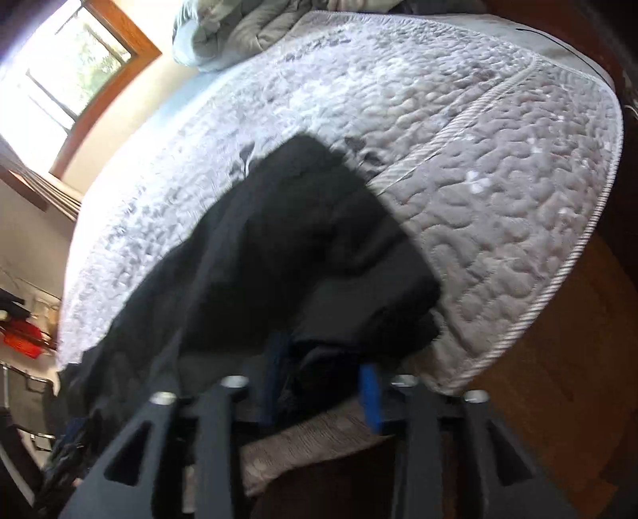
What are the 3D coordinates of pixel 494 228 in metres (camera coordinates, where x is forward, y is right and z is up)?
(0.135, 0.120, 0.029)

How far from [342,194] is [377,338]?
0.310 feet

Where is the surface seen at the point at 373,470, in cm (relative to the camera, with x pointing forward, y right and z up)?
(11.1, 3.3, -12.1)

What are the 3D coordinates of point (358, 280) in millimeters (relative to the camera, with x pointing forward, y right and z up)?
(135, 22, -5)

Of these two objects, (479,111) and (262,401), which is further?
(479,111)

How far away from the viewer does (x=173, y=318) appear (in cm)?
17.3

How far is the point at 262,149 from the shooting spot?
24.3 centimetres

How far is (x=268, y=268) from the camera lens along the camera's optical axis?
0.479ft

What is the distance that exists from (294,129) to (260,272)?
181 millimetres

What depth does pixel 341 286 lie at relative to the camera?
0.136 m

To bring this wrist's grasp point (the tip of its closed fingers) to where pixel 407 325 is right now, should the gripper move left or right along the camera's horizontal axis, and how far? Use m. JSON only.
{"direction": "right", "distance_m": 0.045}

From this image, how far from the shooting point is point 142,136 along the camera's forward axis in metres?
0.824

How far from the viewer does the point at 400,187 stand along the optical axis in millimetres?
174

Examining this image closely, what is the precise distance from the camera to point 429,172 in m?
0.169

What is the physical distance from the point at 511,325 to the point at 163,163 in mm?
636

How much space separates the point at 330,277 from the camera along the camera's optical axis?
141 mm

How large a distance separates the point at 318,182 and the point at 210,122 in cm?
39.6

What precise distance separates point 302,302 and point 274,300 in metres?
0.017

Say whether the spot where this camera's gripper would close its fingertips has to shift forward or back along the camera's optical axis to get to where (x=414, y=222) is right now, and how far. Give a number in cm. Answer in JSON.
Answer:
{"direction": "forward", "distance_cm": 3.0}

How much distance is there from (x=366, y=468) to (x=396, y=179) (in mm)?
207

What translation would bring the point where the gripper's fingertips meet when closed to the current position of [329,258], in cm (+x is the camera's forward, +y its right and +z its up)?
(1.5, 0.5, 4.5)

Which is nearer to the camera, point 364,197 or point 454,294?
point 454,294

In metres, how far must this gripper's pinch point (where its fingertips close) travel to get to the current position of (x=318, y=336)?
0.011

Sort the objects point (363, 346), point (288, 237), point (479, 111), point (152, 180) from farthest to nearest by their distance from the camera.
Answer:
1. point (152, 180)
2. point (479, 111)
3. point (288, 237)
4. point (363, 346)

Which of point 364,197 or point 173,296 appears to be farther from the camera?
point 173,296

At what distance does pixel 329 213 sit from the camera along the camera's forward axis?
0.490 feet

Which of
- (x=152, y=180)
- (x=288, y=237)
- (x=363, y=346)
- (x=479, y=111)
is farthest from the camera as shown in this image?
(x=152, y=180)
